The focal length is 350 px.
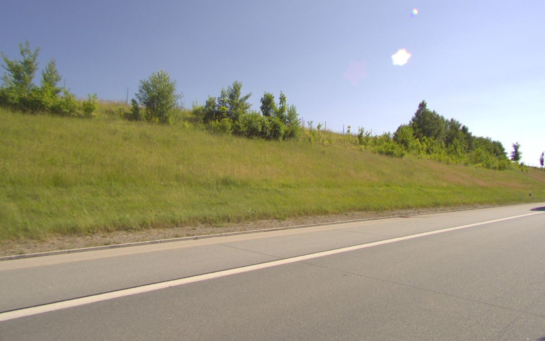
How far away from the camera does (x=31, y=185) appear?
10510 millimetres

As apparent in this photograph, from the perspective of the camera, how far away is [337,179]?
22.9 m

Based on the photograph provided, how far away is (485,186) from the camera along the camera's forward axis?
40988 mm

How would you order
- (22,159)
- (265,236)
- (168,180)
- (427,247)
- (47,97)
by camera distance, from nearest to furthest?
(427,247) < (265,236) < (22,159) < (168,180) < (47,97)

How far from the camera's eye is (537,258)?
7.69m

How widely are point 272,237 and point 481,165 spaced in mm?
63483

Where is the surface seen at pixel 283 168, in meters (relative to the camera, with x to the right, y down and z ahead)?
(0.63, -0.09, 21.46)

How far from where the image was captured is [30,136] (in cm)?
1351

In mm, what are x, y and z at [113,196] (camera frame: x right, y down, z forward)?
(-5437, 842, 11702)

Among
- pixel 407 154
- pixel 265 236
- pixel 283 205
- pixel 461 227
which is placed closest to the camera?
pixel 265 236

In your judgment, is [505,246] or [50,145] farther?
[50,145]

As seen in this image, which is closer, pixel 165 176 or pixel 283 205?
pixel 165 176

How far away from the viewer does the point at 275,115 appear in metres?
29.5

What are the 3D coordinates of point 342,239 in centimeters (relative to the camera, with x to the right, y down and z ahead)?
(193, 183, 993)

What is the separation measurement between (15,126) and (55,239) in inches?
326

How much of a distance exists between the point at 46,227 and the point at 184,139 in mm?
11861

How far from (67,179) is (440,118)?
279ft

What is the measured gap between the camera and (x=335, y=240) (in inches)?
381

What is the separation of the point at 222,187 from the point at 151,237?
6.01 metres

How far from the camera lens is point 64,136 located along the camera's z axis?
1471 cm

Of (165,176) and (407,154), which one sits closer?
(165,176)

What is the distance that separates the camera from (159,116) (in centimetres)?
2305

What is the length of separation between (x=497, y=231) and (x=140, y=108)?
63.4ft
